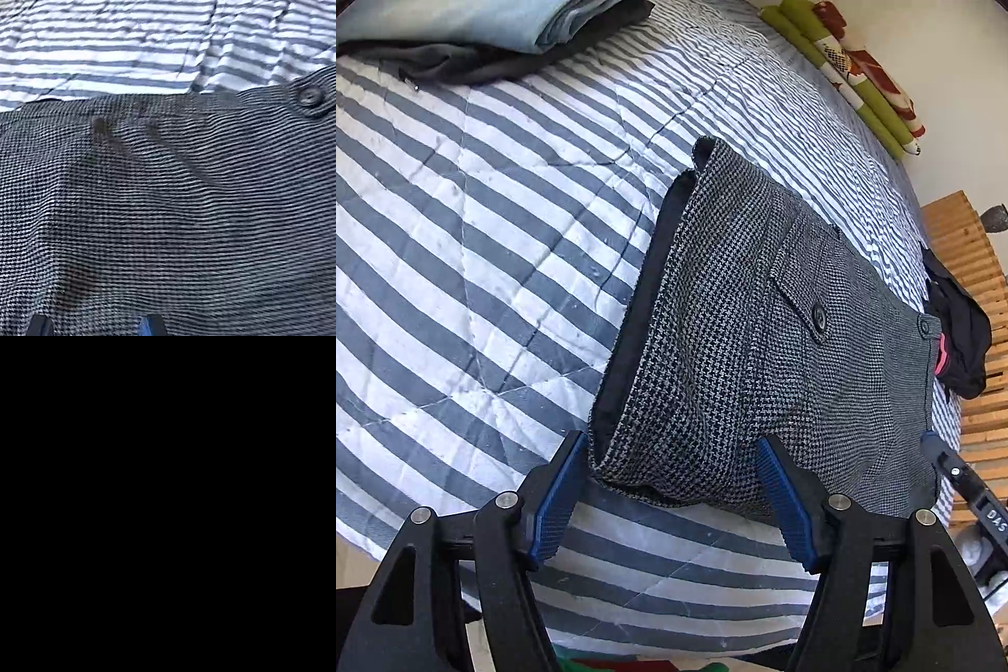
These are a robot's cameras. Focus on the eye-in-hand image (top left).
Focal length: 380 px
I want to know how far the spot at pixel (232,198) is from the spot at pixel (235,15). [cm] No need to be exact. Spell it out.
Twenty-three centimetres.

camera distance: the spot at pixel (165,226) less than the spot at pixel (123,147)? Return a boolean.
True

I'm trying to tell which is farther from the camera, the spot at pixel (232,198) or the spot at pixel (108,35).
The spot at pixel (108,35).

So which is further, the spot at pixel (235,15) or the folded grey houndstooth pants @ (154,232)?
The spot at pixel (235,15).

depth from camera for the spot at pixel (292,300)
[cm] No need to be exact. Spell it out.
Seventeen centimetres.

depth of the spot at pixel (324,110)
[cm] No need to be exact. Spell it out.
Twenty-three centimetres.

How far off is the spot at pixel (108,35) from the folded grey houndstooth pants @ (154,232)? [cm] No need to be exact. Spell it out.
Twenty-five centimetres.

